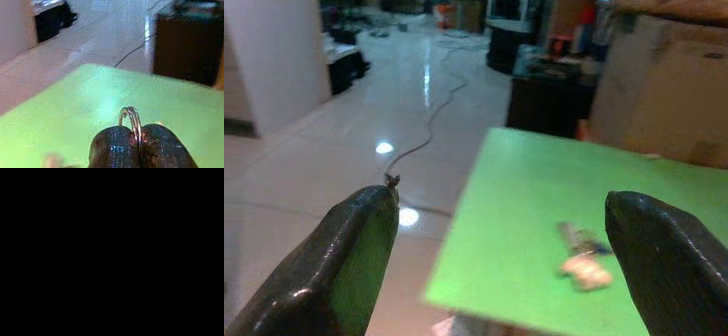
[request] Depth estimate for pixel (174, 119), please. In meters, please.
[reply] 0.469 meters.
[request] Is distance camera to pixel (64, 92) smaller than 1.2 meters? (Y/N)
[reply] Y.
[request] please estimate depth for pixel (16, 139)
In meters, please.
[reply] 0.417 meters.
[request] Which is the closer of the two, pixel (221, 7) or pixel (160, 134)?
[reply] Pixel (160, 134).
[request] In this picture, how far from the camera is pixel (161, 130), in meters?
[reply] 0.087 meters.
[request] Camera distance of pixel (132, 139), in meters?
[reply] 0.084 meters.
